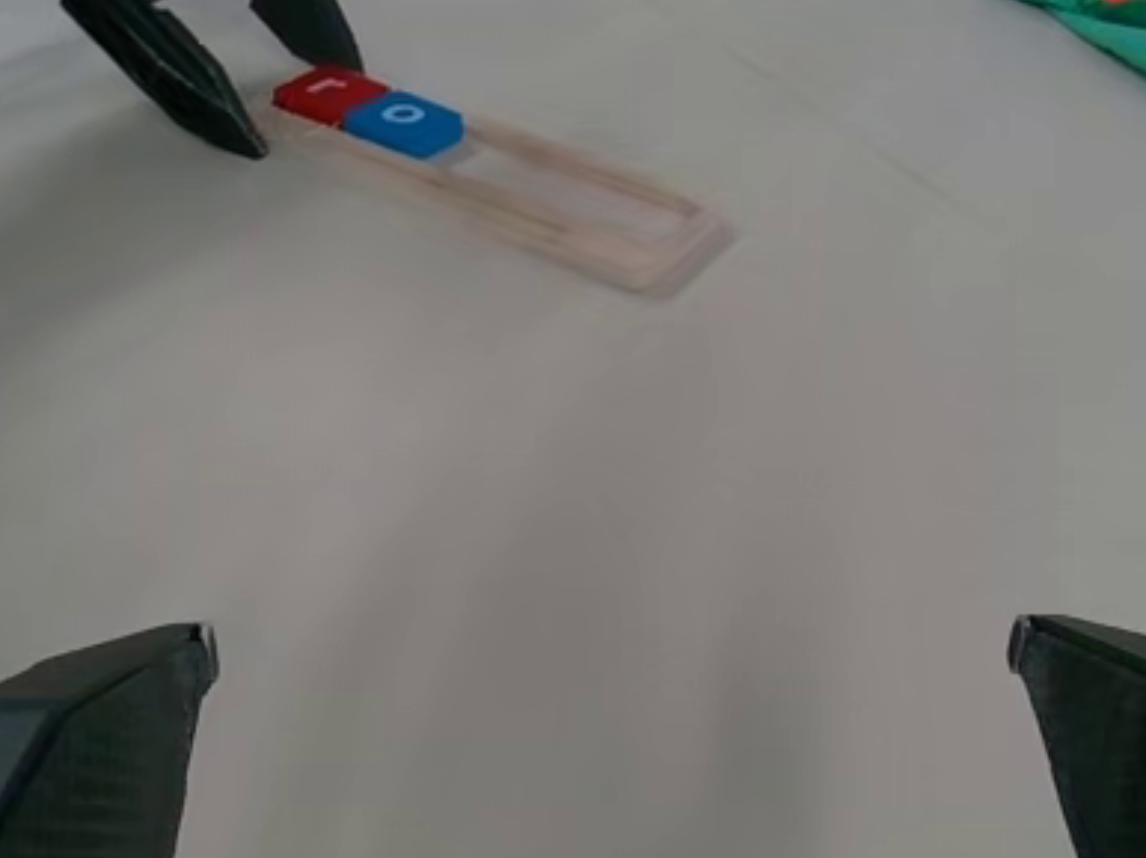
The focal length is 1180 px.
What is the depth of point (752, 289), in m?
0.371
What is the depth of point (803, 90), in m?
0.483
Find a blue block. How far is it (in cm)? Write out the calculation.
Location: (405, 123)
Edges: (361, 107), (456, 142)
Apparent size = sqrt((456 - 361)**2 + (142 - 107)**2) = 101 px
Real size ~ 3.8 cm
Depth = focal length * real size / apparent size = 1180 * 3.8 / 101 = 44.4 cm
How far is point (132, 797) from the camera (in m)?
0.082
